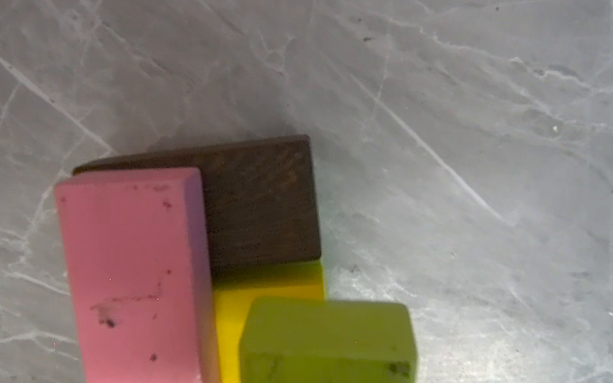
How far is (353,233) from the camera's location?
0.474 feet

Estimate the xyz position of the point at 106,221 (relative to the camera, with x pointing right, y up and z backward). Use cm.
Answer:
(-4.4, -0.6, -9.9)

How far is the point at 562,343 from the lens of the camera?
0.495ft

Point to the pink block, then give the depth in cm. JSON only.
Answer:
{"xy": [141, 301], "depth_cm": 10.2}

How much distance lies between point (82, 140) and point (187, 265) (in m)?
0.066

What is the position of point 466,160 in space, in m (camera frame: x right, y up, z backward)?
(0.051, 0.009, -0.138)

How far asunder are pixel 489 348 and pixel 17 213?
0.164 m

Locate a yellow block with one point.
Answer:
[265, 291]

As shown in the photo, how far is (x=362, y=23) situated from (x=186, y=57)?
0.053 m

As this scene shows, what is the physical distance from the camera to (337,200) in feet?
0.466

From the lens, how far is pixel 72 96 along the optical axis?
5.42 inches

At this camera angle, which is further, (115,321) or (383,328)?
(115,321)

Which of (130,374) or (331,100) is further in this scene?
(331,100)

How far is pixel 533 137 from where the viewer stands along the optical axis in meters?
0.136

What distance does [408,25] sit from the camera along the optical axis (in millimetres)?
130

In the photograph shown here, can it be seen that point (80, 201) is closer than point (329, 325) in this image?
No

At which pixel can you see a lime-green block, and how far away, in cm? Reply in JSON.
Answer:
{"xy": [324, 349], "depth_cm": 7.3}

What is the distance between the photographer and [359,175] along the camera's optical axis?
0.460 ft

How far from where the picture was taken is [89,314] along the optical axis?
10.4 cm

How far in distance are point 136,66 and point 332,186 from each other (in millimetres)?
69

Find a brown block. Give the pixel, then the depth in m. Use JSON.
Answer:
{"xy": [265, 207], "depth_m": 0.112}
